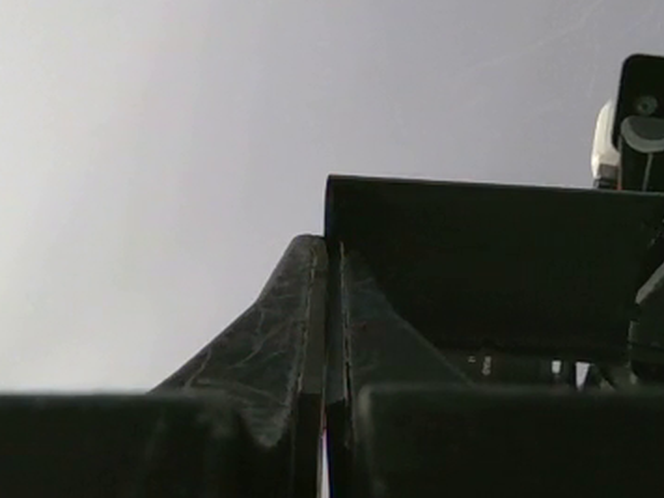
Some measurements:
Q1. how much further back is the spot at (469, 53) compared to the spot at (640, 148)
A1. 15.6 inches

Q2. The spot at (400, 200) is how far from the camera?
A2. 6.0 inches

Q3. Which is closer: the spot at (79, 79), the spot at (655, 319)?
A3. the spot at (655, 319)

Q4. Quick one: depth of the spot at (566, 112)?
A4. 25.5 inches

